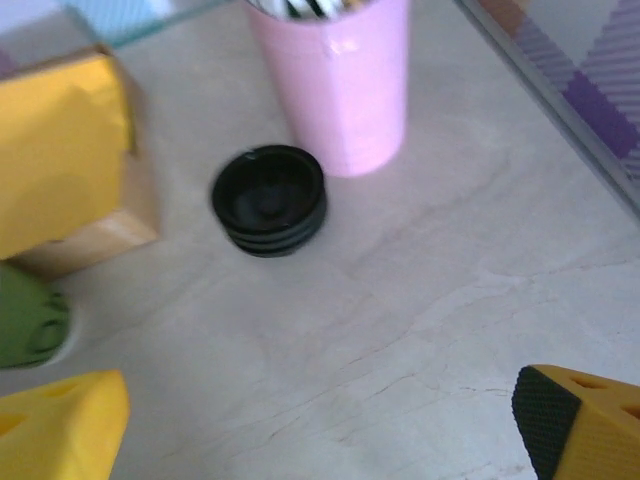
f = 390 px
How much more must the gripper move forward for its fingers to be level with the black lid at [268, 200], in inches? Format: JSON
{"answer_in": 9.0}
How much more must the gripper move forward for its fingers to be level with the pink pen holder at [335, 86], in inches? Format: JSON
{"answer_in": 7.8}
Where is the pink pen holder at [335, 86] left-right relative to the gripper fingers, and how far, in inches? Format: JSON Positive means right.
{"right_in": 0.4}
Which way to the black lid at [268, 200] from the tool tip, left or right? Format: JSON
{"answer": "left"}
